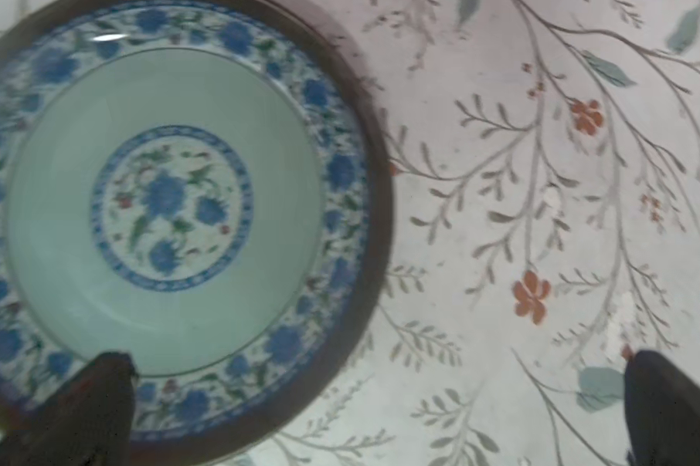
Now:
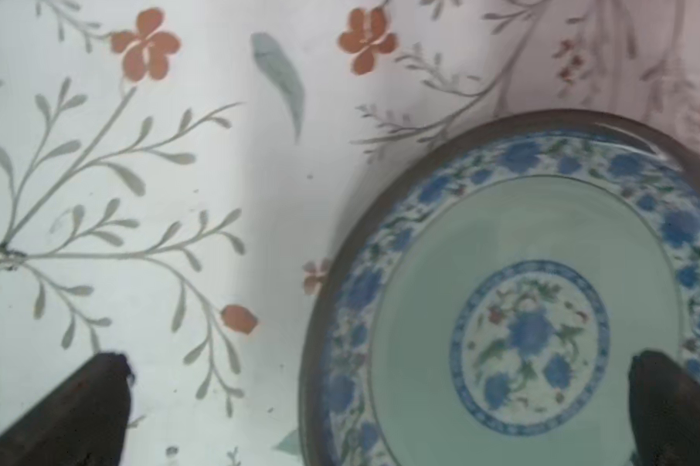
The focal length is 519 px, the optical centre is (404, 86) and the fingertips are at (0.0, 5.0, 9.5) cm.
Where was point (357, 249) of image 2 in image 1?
out of view
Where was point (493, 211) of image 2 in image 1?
[66, 123]
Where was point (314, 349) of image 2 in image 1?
out of view
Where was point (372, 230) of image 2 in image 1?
out of view
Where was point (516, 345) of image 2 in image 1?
[157, 212]
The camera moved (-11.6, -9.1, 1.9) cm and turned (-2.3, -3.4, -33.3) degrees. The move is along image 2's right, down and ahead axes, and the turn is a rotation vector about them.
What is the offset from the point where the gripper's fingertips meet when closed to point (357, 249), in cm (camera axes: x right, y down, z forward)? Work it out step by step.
In image 1: out of view, so can't triangulate
Depth ~ 14.5 cm
Right of the camera ~ -1.3 cm
Down from the camera ~ 4.3 cm
From the fingertips = (right, down, depth) - fingertips = (-1.3, 4.3, 14.5) - (0.0, 5.0, 9.5) = (-1.3, -0.7, 5.0) cm
Would closing now pinch that exact spot? no
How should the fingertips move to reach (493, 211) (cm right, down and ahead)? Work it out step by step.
In image 1: (66, 123)
Lens distortion: small
With the camera's turn undone = (66, 123) rotated by (2.3, 3.4, 33.3) degrees = (145, -75)
Parallax in x = 145 - 493 = -348 px
Pixels from centre = 145 - 404 = -259 px
Depth = (focal length * move right - pixels from centre * move ahead) / parallax = (519 * (-11.6) - (-259) * 1.9) / (-348) = (-6020.4 - (-492.1)) / (-348) = -5528.3 / (-348) = 15.9 cm
Right of the camera ~ 2.7 cm
Down from the camera ~ 3.6 cm
From the fingertips = (right, down, depth) - fingertips = (2.7, 3.6, 15.9) - (0.0, 5.0, 9.5) = (2.7, -1.4, 6.4) cm
Would closing now pinch that exact spot? no
